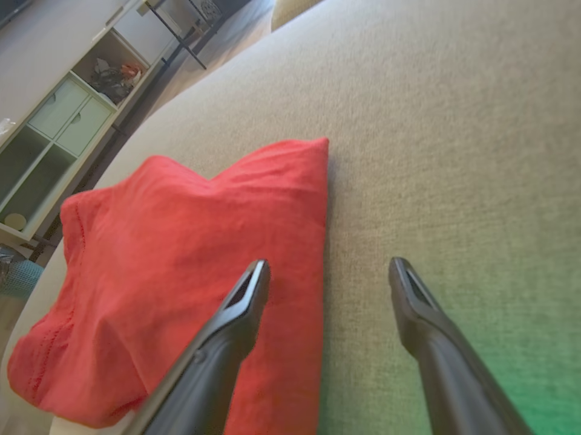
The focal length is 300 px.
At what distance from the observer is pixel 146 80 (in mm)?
2468

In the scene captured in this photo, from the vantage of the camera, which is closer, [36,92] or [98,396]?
[98,396]

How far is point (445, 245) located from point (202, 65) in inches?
93.83

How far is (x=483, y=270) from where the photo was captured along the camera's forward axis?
87 mm

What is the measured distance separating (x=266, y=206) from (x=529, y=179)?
9.4 centimetres

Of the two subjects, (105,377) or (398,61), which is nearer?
(105,377)

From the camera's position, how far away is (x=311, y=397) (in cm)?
9.9

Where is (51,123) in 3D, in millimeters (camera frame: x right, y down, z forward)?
(-1386, -544, 1894)

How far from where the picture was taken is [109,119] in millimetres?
2153

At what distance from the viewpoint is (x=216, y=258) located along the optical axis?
0.389 feet

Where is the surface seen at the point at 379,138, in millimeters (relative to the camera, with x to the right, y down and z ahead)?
(42, -37, 140)

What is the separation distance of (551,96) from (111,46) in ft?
9.49

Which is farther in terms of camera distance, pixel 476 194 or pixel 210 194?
pixel 210 194

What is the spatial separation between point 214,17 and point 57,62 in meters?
1.20

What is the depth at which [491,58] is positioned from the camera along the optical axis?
12.2cm

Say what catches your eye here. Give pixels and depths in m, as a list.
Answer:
- red garment [178, 265]: 0.120 m

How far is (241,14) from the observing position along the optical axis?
7.880 feet

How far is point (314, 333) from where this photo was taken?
108 millimetres
